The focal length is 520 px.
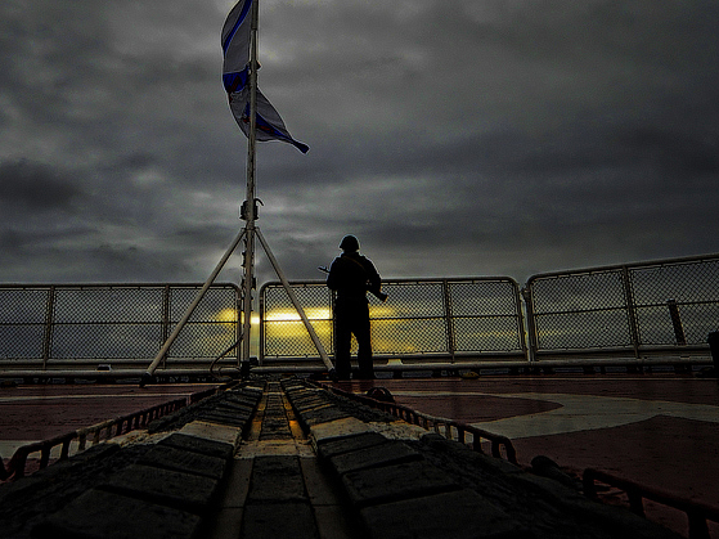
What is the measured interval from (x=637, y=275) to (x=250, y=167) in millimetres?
7669

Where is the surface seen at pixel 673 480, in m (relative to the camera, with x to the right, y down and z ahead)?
(0.93, 0.64, 1.76)

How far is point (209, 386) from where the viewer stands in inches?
307

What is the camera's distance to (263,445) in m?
1.84

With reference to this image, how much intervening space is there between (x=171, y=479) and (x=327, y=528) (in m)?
0.33

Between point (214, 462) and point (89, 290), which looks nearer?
point (214, 462)

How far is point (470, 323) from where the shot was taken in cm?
1167

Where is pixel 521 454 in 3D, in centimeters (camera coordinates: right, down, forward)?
(64, 75, 227)

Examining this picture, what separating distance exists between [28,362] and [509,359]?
32.2 feet

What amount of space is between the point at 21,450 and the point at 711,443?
2663 millimetres

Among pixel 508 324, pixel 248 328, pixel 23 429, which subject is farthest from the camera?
pixel 508 324

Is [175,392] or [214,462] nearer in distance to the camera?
[214,462]

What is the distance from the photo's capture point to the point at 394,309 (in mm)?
11536

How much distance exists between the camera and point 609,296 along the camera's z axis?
1121 centimetres

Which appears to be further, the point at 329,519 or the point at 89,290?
the point at 89,290

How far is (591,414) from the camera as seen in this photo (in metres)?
3.70

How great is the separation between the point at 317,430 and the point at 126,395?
497 cm

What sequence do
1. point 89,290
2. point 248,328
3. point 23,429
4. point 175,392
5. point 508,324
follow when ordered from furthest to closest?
point 508,324 > point 89,290 > point 248,328 > point 175,392 > point 23,429

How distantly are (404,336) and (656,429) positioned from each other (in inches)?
338

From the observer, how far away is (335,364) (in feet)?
32.4

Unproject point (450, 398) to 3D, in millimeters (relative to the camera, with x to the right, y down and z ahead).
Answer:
(863, 1277, 5409)

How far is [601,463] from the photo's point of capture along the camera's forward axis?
2.02 metres

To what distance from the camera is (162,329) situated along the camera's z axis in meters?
10.1
